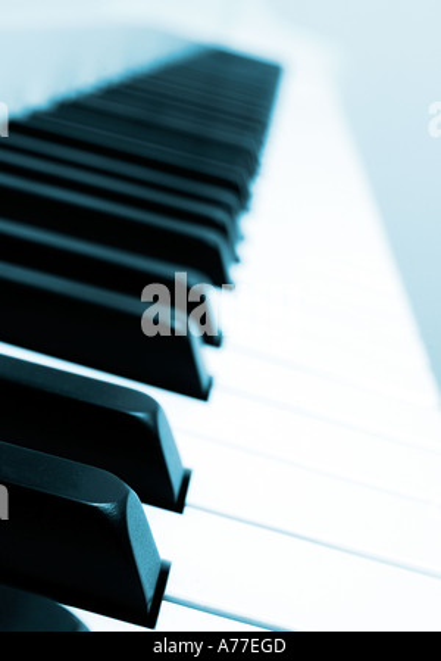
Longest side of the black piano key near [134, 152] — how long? around 8.8 cm
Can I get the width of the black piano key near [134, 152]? around 0.9 cm
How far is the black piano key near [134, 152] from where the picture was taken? around 45.0 cm
